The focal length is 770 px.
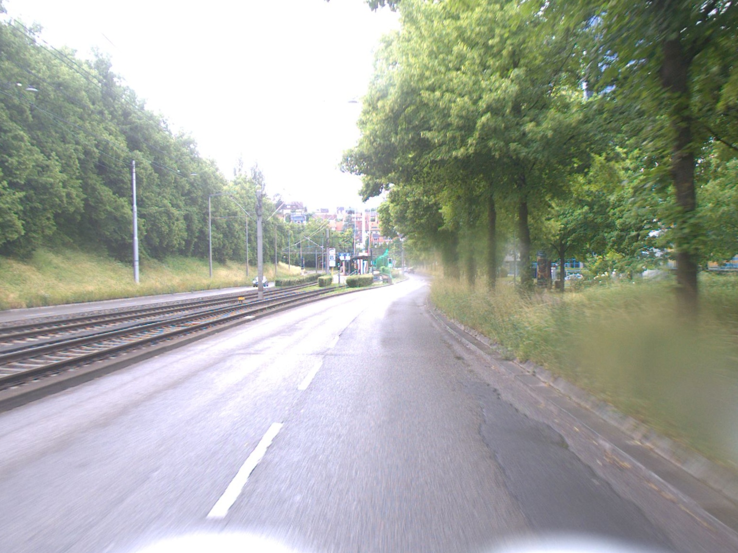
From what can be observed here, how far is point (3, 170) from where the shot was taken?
4650 centimetres

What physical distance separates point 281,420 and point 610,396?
11.9ft

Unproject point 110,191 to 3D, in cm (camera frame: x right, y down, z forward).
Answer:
(-2278, -717, 6922)

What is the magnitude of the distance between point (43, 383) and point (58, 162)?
4247 centimetres

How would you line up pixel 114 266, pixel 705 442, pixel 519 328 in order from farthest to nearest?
pixel 114 266, pixel 519 328, pixel 705 442

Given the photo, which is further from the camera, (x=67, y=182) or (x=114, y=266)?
(x=114, y=266)

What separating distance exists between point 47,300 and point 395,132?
32717 mm

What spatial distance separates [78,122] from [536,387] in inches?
2173

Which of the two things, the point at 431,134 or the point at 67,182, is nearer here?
the point at 431,134

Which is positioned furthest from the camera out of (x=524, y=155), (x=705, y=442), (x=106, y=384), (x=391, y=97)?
(x=391, y=97)

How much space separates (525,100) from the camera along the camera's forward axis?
18.1m

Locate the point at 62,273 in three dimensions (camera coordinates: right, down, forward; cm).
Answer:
(-2096, -21, 5386)

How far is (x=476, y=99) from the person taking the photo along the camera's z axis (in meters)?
16.8

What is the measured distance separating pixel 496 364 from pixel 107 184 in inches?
2411

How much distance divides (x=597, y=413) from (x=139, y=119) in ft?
244

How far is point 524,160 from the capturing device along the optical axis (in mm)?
16788

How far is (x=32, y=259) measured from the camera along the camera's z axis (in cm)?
5059

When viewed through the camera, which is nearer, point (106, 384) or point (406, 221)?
point (106, 384)

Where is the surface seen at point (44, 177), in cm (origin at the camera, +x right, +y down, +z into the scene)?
(-2308, -669, 5595)

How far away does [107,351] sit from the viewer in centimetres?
1749

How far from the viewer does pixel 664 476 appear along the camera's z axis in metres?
5.75

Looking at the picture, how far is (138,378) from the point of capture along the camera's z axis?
12.0 metres

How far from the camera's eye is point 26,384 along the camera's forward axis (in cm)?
1132
